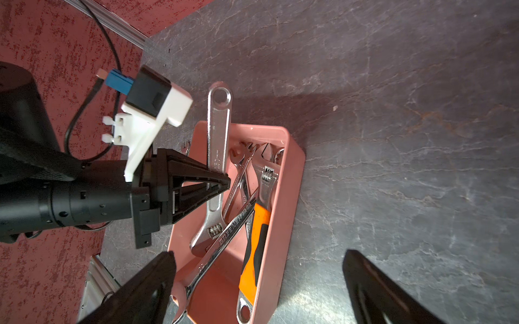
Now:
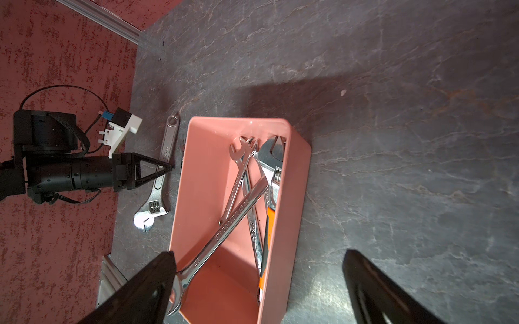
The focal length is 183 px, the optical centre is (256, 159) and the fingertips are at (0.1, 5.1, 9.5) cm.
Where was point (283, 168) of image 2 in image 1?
[280, 173]
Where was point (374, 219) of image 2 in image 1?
[358, 220]
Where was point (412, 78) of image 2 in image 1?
[392, 100]
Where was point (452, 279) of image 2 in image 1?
[423, 272]
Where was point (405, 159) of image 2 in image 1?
[385, 168]
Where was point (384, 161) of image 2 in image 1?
[368, 169]
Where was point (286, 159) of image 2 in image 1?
[283, 164]
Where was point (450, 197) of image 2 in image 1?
[422, 201]
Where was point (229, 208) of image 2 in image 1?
[227, 207]
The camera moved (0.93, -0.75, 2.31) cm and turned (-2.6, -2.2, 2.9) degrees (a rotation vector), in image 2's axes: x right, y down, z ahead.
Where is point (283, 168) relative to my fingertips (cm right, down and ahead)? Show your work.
In image 1: (280, 173)
Lens distortion: small
With the camera's turn undone = (280, 173) rotated by (2.6, 2.2, -2.9) degrees = (288, 163)
Parallax in x = 288 - 283 = 5 px, too small to triangulate
Estimated depth ≈ 16.7 cm
Right of the camera = (x - centre x) · depth / focal length = (283 - 256) · 16.7 / 183 = 2.5 cm
Down from the camera = (y - centre y) · depth / focal length = (168 - 159) · 16.7 / 183 = 0.8 cm
From the fingertips = (right, down, depth) - fingertips = (2.5, 0.8, 16.7) - (0.1, 5.1, 9.5) = (2.4, -4.3, 7.2) cm
Would the fingertips close on that exact spot? no
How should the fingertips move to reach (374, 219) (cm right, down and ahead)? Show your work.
In image 1: (358, 220)
Lens distortion: small, but non-square pixels can throw off triangulation
Estimated depth ≈ 19.1 cm
Right of the camera ≈ 12.4 cm
Down from the camera ≈ 6.0 cm
From the fingertips = (right, down, depth) - fingertips = (12.4, 6.0, 19.1) - (0.1, 5.1, 9.5) = (12.3, 0.9, 9.6) cm
Would the fingertips close on that exact spot? no
